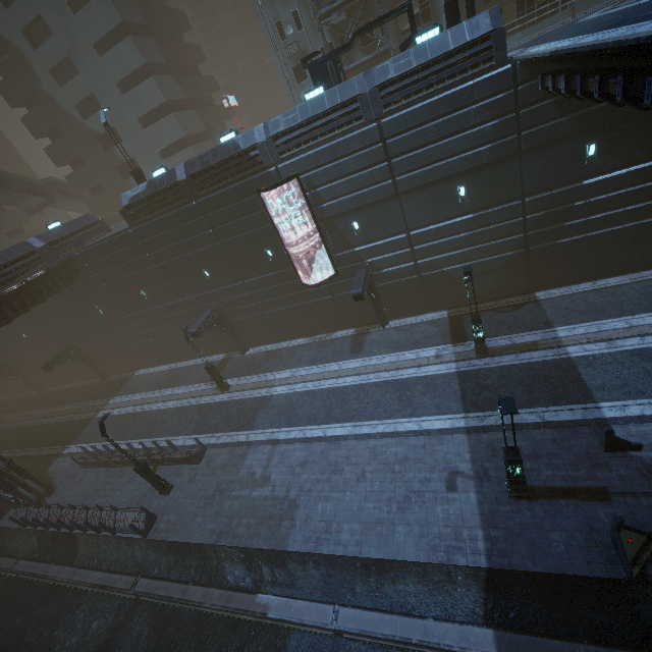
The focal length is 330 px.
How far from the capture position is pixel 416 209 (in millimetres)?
18453

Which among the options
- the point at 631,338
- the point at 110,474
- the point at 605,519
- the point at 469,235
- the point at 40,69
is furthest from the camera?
the point at 40,69

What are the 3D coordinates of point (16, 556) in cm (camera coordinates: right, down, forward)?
(-1910, 1426, 2014)

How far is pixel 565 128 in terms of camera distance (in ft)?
48.7

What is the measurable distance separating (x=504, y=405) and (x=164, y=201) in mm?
22487

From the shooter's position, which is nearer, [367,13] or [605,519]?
[605,519]

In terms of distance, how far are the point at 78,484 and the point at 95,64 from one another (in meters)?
35.8

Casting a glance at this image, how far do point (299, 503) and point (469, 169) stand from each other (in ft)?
59.8

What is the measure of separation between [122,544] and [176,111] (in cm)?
3762

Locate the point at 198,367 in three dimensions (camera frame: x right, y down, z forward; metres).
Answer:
(-11.25, 3.63, 28.69)

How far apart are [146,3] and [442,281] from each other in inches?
1487

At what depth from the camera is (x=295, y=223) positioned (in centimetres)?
2017

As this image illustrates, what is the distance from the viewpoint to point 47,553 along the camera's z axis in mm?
19234

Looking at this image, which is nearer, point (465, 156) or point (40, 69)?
point (465, 156)

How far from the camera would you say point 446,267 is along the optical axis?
20016mm

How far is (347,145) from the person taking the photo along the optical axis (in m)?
17.0

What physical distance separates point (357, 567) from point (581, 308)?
1691cm

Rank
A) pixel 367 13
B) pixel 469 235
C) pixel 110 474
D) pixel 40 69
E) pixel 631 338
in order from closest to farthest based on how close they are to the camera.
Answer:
pixel 631 338 → pixel 469 235 → pixel 110 474 → pixel 367 13 → pixel 40 69

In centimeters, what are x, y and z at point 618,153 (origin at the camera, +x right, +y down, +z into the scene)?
(1363, -804, 1517)

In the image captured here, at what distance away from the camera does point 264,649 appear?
1184 cm

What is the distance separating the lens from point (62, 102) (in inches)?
1278

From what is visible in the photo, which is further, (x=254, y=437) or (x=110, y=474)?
(x=110, y=474)

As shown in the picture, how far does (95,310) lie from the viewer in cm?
2903
